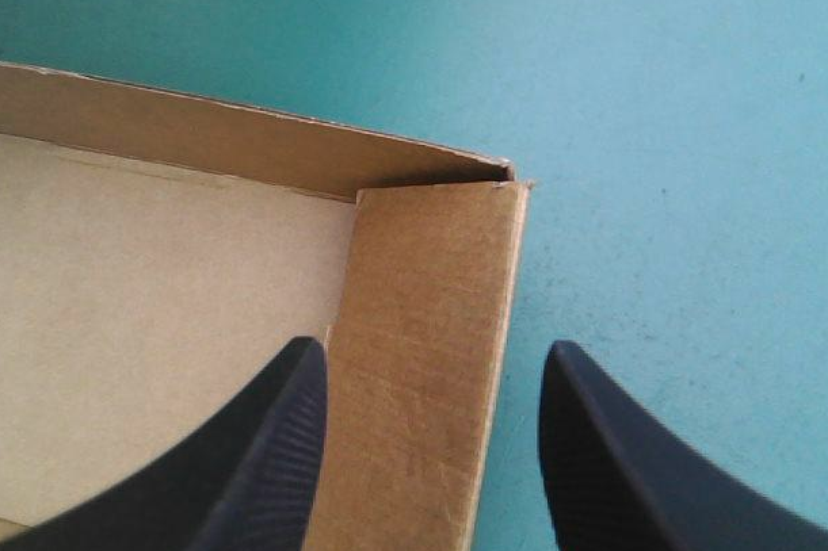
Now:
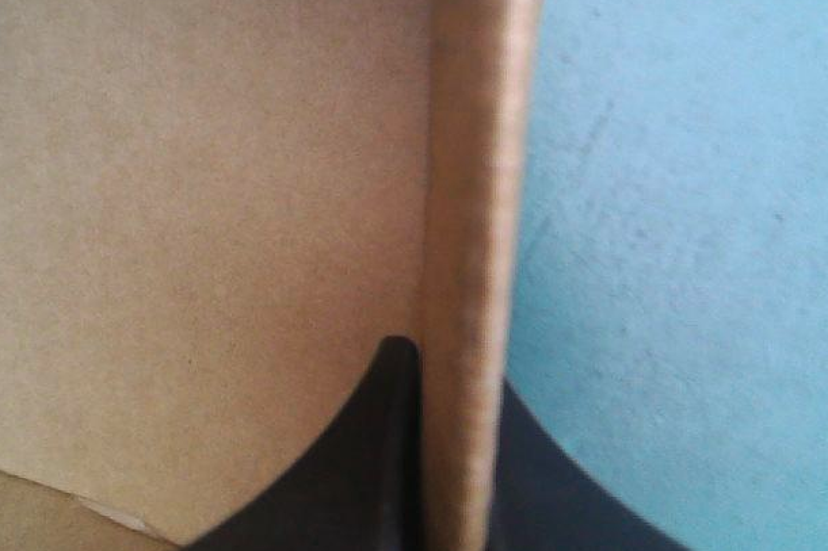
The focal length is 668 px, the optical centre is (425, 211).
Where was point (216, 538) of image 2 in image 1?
on the gripper
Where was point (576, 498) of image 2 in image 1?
on the gripper
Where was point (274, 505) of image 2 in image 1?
on the gripper
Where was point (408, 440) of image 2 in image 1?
on the gripper
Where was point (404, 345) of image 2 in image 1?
on the gripper
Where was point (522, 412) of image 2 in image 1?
on the gripper
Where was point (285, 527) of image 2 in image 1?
on the gripper
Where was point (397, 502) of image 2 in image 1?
on the gripper
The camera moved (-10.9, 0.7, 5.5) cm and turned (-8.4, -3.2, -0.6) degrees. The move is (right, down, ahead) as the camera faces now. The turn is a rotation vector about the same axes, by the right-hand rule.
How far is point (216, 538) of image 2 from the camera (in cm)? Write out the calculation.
Same point in image 1: it moves with the camera, so can't triangulate
Depth ~ 6.3 cm
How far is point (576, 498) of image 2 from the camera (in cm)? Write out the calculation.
Same point in image 1: it moves with the camera, so can't triangulate
Depth ~ 7.2 cm
